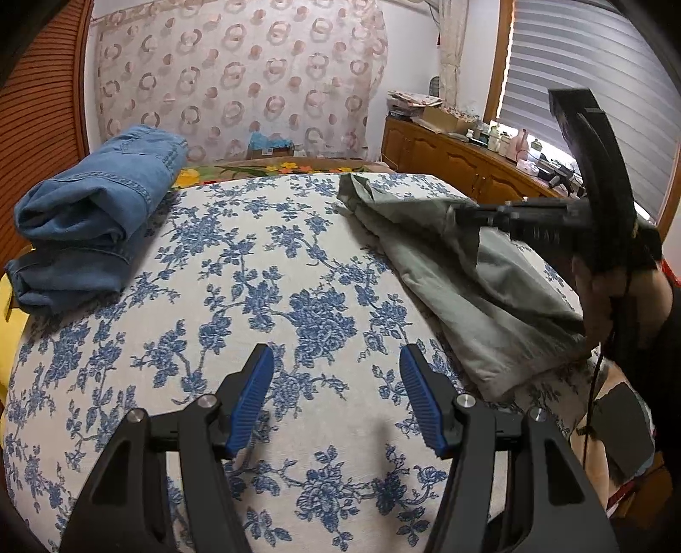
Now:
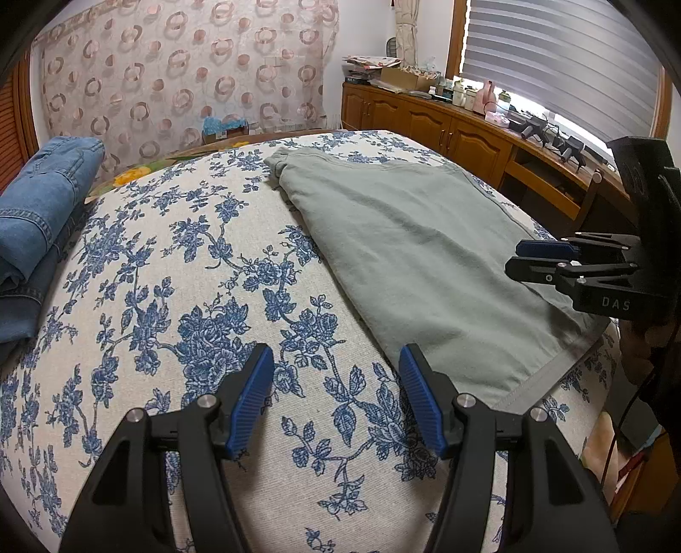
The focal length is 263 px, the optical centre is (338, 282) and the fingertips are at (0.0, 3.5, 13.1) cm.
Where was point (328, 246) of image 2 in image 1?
[400, 262]
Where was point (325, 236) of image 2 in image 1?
[398, 255]
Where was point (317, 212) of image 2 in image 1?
[393, 238]
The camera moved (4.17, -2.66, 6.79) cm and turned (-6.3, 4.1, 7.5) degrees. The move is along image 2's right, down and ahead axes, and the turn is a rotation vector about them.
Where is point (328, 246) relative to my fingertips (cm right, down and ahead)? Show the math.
Same point in image 1: (400, 262)
Lens distortion: small
With the camera's turn undone = (400, 262) rotated by (6.3, -4.1, -7.5) degrees = (376, 226)
Shift in x = 376 - 328 = 48 px
Pixels from centre = 376 - 338 = 38 px
Depth = (focal length * move right - pixels from centre * move ahead) / shift = (263 * 4.17 - 38 * 6.79) / 48 = (1096.71 - 258.02) / 48 = 838.69 / 48 = 17.5 cm
Right of the camera = (x - centre x) * depth / focal length = (328 - 338) * 17.5 / 263 = -0.7 cm
Down from the camera = (y - centre y) * depth / focal length = (246 - 282) * 17.5 / 263 = -2.4 cm
From the fingertips = (right, down, depth) - fingertips = (-0.7, -2.4, 17.5) - (0.0, 3.5, 13.1) = (-0.7, -5.9, 4.4) cm
Would closing now pinch that exact spot? no
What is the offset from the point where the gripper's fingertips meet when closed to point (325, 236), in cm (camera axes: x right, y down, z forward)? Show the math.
Same point in image 1: (398, 255)
Lens distortion: small
With the camera's turn undone = (398, 255) rotated by (6.3, -4.1, -7.5) degrees = (374, 219)
Shift in x = 374 - 325 = 49 px
Pixels from centre = 374 - 338 = 36 px
Depth = (focal length * move right - pixels from centre * move ahead) / shift = (263 * 4.17 - 36 * 6.79) / 49 = (1096.71 - 244.44) / 49 = 852.27 / 49 = 17.4 cm
Right of the camera = (x - centre x) * depth / focal length = (325 - 338) * 17.4 / 263 = -0.9 cm
Down from the camera = (y - centre y) * depth / focal length = (236 - 282) * 17.4 / 263 = -3.0 cm
From the fingertips = (right, down, depth) - fingertips = (-0.9, -3.0, 17.4) - (0.0, 3.5, 13.1) = (-0.9, -6.5, 4.3) cm
Would closing now pinch that exact spot? no
